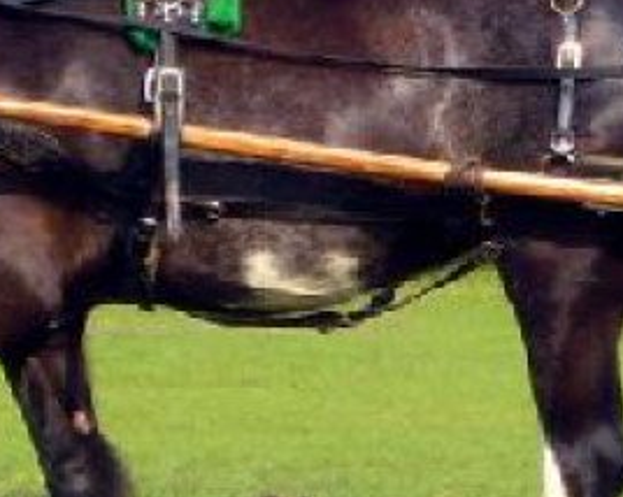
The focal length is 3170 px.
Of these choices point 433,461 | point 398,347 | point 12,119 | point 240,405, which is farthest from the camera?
point 398,347

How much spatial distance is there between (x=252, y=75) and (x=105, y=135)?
1.64 feet

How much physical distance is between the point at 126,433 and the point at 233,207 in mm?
10149

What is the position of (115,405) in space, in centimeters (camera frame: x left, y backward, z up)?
(130, -2105, -104)

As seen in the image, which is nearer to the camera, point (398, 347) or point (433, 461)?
point (433, 461)

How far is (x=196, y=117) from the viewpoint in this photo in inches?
360

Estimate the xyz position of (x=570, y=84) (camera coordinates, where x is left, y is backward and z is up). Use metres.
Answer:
(-0.75, -9.21, 0.48)

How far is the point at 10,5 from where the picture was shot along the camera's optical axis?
9082 millimetres

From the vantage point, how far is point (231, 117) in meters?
9.17

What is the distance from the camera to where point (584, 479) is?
9107mm

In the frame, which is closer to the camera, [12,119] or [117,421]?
[12,119]

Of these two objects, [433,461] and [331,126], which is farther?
[433,461]

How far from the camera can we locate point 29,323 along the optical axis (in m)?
8.93

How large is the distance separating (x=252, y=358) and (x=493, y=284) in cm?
1156

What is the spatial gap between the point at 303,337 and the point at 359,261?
18655mm

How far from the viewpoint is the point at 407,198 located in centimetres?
919

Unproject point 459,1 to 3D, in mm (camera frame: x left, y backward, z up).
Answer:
(-436, -9366, 731)

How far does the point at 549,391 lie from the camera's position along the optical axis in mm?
9165

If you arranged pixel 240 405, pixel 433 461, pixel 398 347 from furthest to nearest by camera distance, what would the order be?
1. pixel 398 347
2. pixel 240 405
3. pixel 433 461

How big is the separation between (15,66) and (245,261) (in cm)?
87

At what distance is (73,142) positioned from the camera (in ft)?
29.7

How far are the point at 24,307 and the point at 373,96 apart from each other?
1.20 m

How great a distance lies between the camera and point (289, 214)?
9.18 meters
